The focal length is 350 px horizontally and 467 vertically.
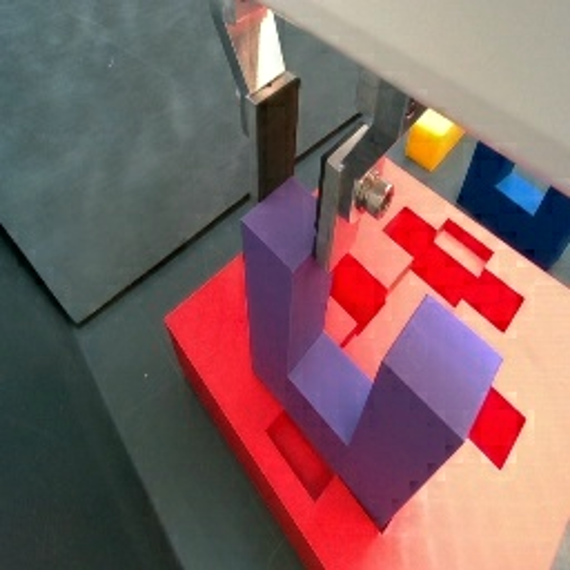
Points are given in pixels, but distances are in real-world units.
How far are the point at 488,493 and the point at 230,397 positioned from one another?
0.150 meters

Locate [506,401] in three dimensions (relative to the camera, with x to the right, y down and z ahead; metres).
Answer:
(0.142, 0.053, 0.214)

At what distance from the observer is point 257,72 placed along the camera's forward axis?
124 millimetres

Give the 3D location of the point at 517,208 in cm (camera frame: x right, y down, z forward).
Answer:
(22.7, -5.7, 32.8)

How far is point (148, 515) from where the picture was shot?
22.3 centimetres

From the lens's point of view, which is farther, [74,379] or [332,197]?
[74,379]

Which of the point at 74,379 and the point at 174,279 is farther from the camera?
the point at 174,279

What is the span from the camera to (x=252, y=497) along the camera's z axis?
236mm

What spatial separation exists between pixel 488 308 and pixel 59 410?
31.0 centimetres

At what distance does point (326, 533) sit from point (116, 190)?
27.3 cm

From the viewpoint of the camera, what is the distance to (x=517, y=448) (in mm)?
197

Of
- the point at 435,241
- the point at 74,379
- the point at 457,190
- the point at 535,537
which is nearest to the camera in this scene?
the point at 535,537

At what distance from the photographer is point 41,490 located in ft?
0.514

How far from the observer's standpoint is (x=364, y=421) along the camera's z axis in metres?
0.143

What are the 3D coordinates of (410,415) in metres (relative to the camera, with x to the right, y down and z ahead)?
(0.045, 0.032, 0.117)

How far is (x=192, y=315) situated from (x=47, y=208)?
0.509 feet

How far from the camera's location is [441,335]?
120 mm

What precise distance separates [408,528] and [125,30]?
36.9 cm

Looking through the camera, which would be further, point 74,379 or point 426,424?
point 74,379

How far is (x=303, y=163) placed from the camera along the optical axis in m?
0.419

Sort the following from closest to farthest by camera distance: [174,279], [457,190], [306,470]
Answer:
[306,470] < [174,279] < [457,190]

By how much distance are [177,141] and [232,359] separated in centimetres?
19.5

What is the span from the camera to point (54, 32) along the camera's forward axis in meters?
0.292
